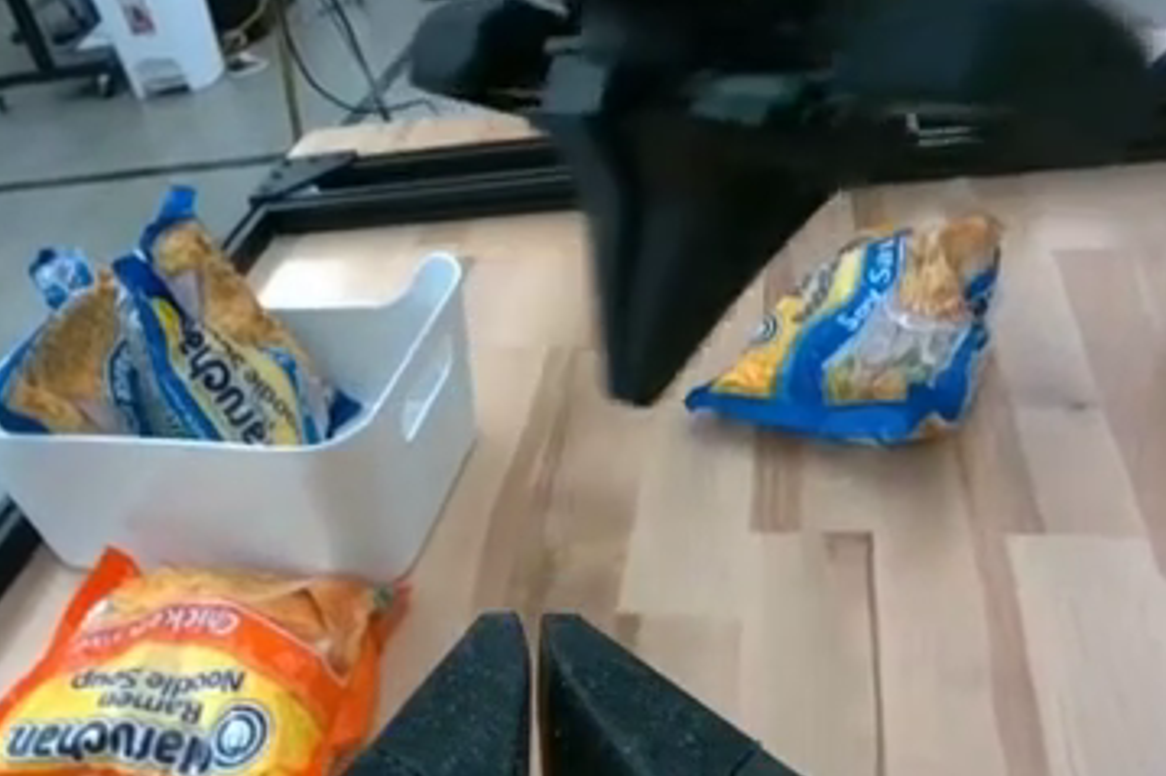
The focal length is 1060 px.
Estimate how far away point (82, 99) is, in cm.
411.1
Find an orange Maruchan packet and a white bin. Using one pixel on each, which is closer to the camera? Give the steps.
Orange Maruchan packet: pixel (183, 719), depth ~ 34.0 cm
White bin: pixel (300, 511), depth ~ 38.0 cm
Depths: 34.0 < 38.0
Closer to the camera: orange Maruchan packet
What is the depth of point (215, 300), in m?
0.446
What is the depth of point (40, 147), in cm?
376.8
